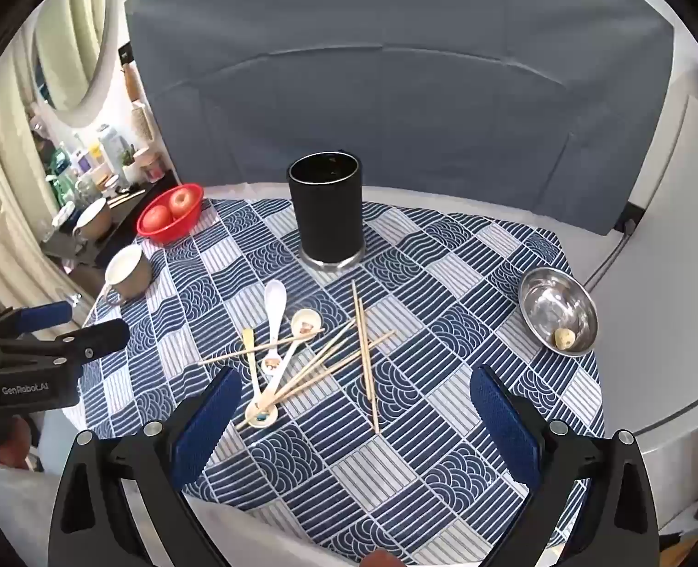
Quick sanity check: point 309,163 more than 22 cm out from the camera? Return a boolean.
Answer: true
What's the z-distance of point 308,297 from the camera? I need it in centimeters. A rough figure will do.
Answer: 43
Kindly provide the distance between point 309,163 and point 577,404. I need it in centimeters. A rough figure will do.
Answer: 54
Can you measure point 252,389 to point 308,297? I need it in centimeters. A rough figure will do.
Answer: 16
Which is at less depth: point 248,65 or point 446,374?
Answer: point 446,374
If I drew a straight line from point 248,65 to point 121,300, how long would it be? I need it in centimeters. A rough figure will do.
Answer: 52
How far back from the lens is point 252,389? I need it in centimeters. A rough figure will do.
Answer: 34
